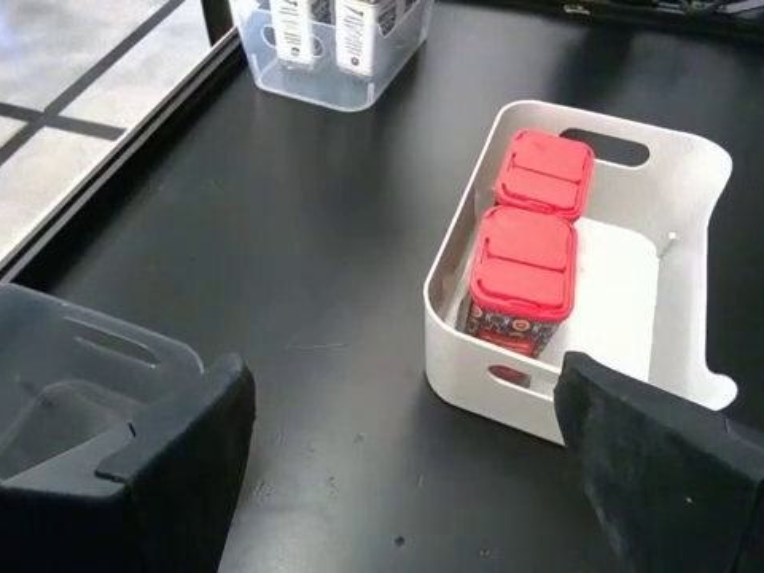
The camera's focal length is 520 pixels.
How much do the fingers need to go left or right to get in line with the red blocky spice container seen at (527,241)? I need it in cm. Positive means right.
7.5
